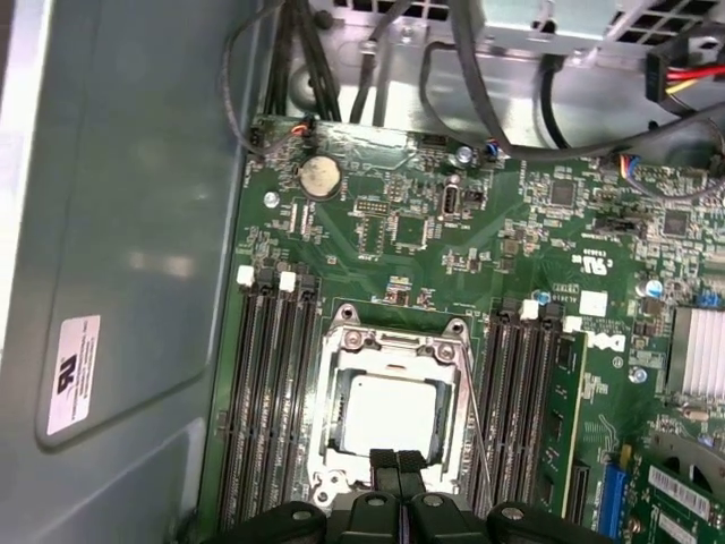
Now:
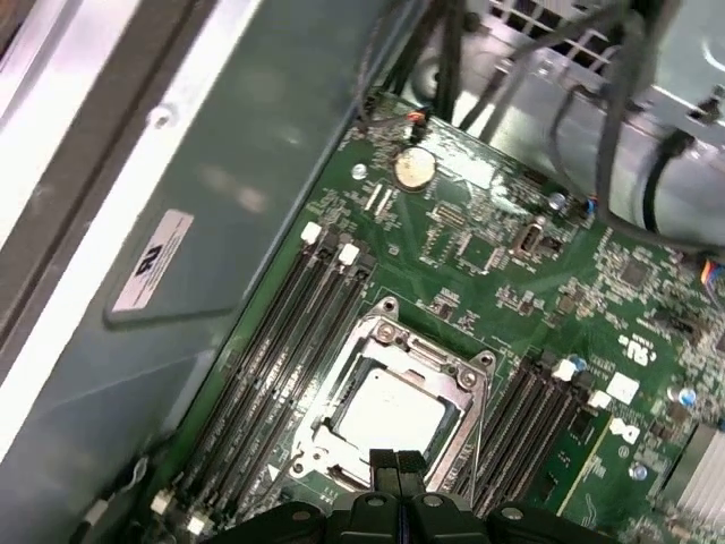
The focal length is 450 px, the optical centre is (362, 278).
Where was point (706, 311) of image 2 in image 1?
[642, 201]
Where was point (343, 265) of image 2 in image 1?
[288, 293]
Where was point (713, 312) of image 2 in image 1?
[648, 200]
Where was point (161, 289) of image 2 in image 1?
[98, 392]
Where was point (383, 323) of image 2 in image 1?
[347, 332]
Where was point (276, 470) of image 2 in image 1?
hidden
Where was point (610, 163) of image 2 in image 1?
[488, 104]
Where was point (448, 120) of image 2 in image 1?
[337, 119]
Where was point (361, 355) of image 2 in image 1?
[339, 369]
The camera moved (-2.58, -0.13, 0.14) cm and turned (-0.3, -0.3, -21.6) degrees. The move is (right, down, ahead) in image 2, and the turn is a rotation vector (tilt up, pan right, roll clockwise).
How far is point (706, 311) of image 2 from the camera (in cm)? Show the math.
Match in image 1: (642, 201)
Lens distortion: small
With the camera's turn undone = (642, 201) rotated by (0.3, 0.3, 21.6) degrees = (654, 308)
Shift in x = 654 − 706 = -52 px
Pixels from centre = 654 − 362 = 292 px
Depth = (focal length × move right − pixels from centre × move ahead) / shift = (450 × (-2.58) − 292 × 0.14) / (-52) = (-1161 − 40.88) / (-52) = -1201.88 / (-52) = 23.1 cm
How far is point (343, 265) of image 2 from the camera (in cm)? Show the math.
Match in image 1: (288, 293)
Lens distortion: small
With the camera's turn undone = (288, 293) rotated by (0.3, 0.3, 21.6) degrees = (290, 263)
Shift in x = 290 − 343 = -53 px
Pixels from centre = 290 − 362 = -72 px
Depth = (focal length × move right − pixels from centre × move ahead) / shift = (450 × (-2.58) − (-72) × 0.14) / (-53) = (-1161 − (-10.08)) / (-53) = -1150.92 / (-53) = 21.7 cm
